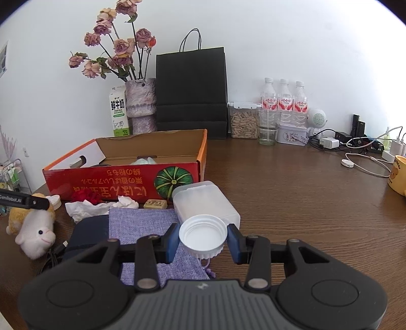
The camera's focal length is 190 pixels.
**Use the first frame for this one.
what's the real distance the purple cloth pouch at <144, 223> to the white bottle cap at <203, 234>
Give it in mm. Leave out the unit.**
135

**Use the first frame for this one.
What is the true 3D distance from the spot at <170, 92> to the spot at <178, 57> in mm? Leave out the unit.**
138

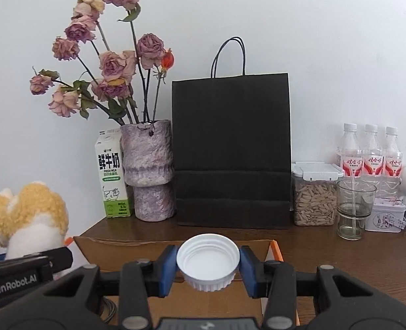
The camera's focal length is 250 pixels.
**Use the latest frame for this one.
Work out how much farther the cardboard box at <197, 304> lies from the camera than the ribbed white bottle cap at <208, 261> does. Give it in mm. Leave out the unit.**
177

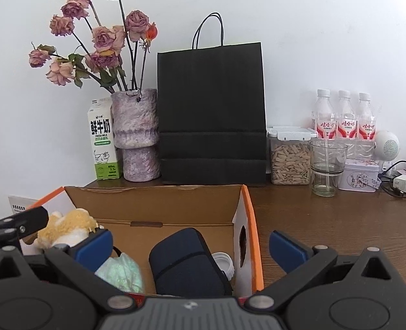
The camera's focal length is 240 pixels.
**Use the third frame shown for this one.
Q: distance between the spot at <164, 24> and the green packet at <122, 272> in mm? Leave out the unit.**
641

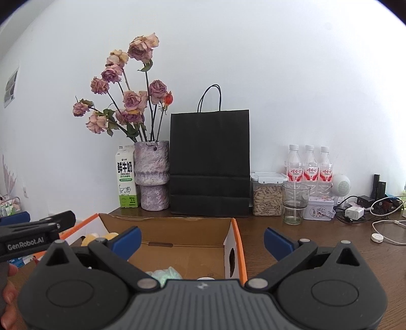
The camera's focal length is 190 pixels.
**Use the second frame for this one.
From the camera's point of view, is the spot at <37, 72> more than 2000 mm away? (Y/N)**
N

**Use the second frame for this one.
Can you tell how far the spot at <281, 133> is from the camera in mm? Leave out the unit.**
466

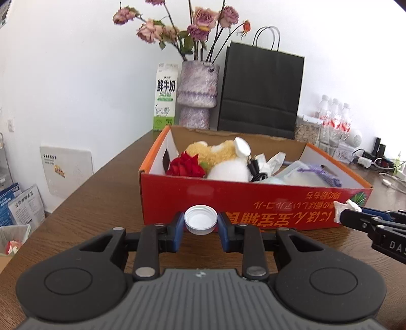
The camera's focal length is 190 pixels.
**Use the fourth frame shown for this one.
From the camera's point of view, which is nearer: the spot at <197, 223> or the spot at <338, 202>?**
spot at <197, 223>

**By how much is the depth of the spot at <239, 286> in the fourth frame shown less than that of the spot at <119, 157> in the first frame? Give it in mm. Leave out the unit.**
452

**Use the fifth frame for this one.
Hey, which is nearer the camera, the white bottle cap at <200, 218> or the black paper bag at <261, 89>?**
white bottle cap

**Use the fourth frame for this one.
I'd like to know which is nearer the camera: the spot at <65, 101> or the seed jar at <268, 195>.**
seed jar at <268, 195>

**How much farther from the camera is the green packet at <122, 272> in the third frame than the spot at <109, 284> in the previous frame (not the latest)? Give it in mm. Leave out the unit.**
152

